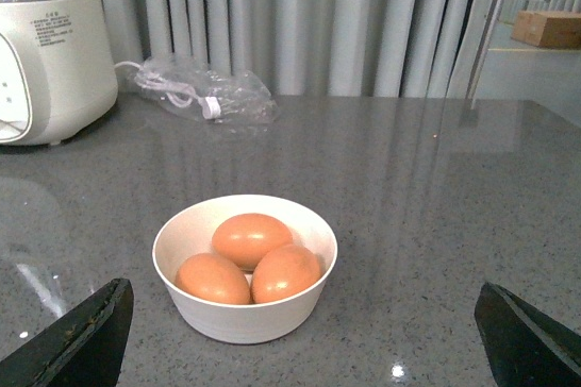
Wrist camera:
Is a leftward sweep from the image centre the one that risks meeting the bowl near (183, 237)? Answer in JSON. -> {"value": "yes"}
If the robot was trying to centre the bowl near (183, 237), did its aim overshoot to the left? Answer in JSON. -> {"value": "no"}
